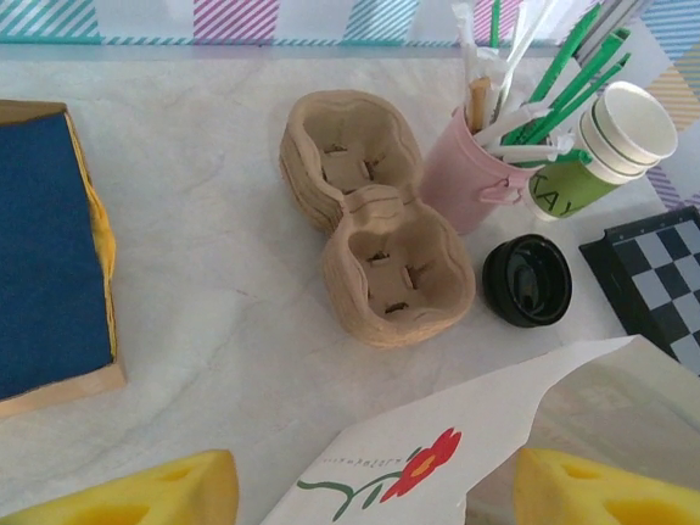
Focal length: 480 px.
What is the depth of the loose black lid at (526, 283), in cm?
45.4
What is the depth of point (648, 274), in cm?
52.6
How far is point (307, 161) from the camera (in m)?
0.365
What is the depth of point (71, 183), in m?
0.343
